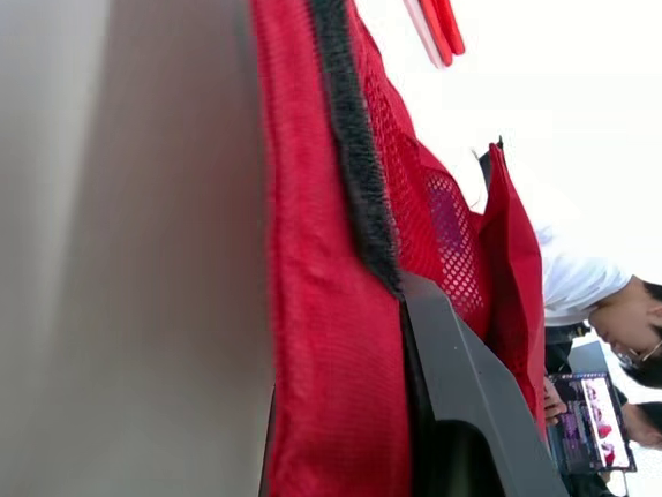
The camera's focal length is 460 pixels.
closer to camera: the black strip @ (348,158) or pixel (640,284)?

black strip @ (348,158)

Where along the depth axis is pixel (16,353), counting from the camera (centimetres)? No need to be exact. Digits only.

8

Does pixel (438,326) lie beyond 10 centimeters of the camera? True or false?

false

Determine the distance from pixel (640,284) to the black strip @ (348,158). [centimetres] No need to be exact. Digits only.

116

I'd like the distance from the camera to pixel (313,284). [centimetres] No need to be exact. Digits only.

6

